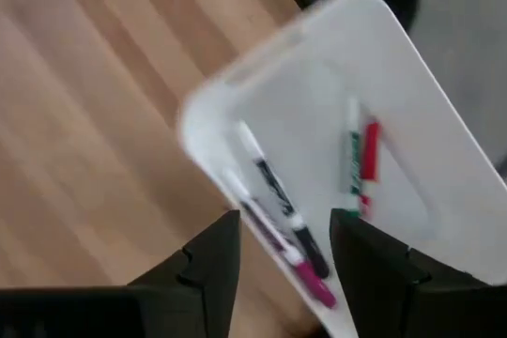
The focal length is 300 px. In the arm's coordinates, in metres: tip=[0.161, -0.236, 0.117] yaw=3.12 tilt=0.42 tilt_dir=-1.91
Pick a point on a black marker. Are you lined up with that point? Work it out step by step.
Black marker: at (268, 183)
Spot straight below the gripper: (250, 199)
Gap right in the image ≈ 0.014 m
Gap up in the image ≈ 0.012 m
Image right, in the arm's axes = (cos(yaw), sin(yaw)) = (cos(3.12), sin(3.12)) = (-1.000, 0.022)
Image up, in the arm's axes = (-sin(yaw), cos(yaw)) = (-0.022, -1.000)
Move = gap right * image right + gap up * image up = 0.014 * (-1.000, 0.022) + 0.012 * (-0.022, -1.000) = (-0.014, -0.012) m
New position = tip + move = (0.161, -0.236) + (-0.014, -0.012) = (0.147, -0.248) m
Distance to move = sqrt((-0.014)^2 + (-0.012)^2) = 0.018 m
Lined up (within 0.02 m)? 0.018 < 0.02, so yes
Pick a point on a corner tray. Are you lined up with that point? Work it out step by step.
Corner tray: at (442, 131)
Spot straight below the gripper: (250, 199)
Gap right in the image ≈ 0.115 m
Gap up in the image ≈ 0.045 m
Image right, in the arm's axes = (cos(yaw), sin(yaw)) = (cos(3.12), sin(3.12)) = (-1.000, 0.022)
Image up, in the arm's axes = (-sin(yaw), cos(yaw)) = (-0.022, -1.000)
Move = gap right * image right + gap up * image up = 0.115 * (-1.000, 0.022) + 0.045 * (-0.022, -1.000) = (-0.116, -0.042) m
New position = tip + move = (0.161, -0.236) + (-0.116, -0.042) = (0.045, -0.278) m
Distance to move = sqrt((-0.116)^2 + (-0.042)^2) = 0.123 m
Lined up (within 0.02 m)? 0.123 >= 0.02, so no
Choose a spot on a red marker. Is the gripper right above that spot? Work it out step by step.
Red marker: at (370, 154)
Spot straight below the gripper: (250, 199)
Gap right in the image ≈ 0.091 m
Gap up in the image ≈ 0.035 m
Image right, in the arm's axes = (cos(yaw), sin(yaw)) = (cos(3.12), sin(3.12)) = (-1.000, 0.022)
Image up, in the arm's axes = (-sin(yaw), cos(yaw)) = (-0.022, -1.000)
Move = gap right * image right + gap up * image up = 0.091 * (-1.000, 0.022) + 0.035 * (-0.022, -1.000) = (-0.092, -0.033) m
New position = tip + move = (0.161, -0.236) + (-0.092, -0.033) = (0.069, -0.269) m
Distance to move = sqrt((-0.092)^2 + (-0.033)^2) = 0.098 m
Lined up (within 0.02 m)? 0.098 >= 0.02, so no
